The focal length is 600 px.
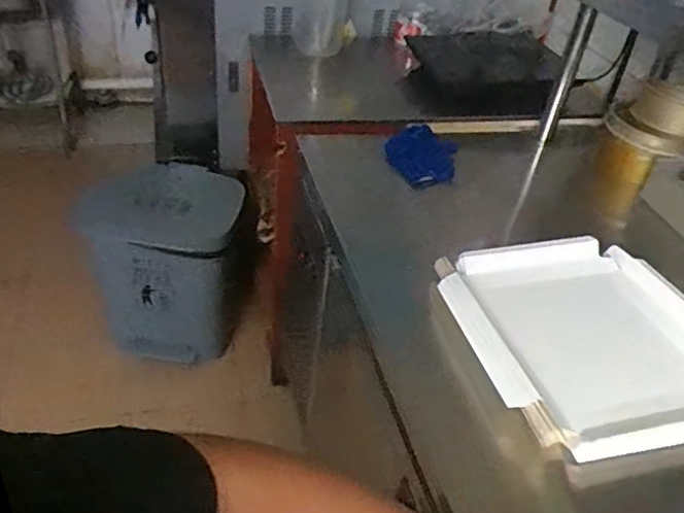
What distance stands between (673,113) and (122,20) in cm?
190.5

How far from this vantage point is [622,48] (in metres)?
1.285

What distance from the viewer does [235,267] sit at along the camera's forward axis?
1.471m

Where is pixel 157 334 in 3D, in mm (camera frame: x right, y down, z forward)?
(-492, 207, 1590)

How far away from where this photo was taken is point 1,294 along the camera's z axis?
144.4 centimetres

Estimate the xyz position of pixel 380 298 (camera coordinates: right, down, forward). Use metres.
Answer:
(0.097, 0.104, 1.493)

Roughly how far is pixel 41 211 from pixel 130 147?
128.6 centimetres

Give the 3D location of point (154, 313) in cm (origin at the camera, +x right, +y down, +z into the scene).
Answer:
(-48.8, 14.8, 155.1)

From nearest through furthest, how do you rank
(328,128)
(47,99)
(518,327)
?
(518,327) < (328,128) < (47,99)

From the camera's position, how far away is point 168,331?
158.5cm

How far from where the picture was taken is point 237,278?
1.500 meters

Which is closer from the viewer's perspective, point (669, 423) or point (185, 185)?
point (669, 423)

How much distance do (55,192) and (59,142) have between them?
1367mm

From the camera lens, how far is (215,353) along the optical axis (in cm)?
163.5

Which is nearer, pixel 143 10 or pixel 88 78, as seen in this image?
pixel 143 10

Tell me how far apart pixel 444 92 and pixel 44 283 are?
114.1 centimetres

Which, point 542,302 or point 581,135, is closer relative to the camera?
point 542,302

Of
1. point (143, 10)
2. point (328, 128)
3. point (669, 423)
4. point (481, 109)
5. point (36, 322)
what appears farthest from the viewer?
point (143, 10)

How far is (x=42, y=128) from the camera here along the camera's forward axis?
2.524 metres

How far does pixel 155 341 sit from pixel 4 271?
400mm

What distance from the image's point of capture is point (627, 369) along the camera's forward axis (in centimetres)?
75.9

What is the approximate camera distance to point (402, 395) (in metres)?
1.003

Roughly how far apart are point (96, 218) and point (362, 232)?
2.022 ft
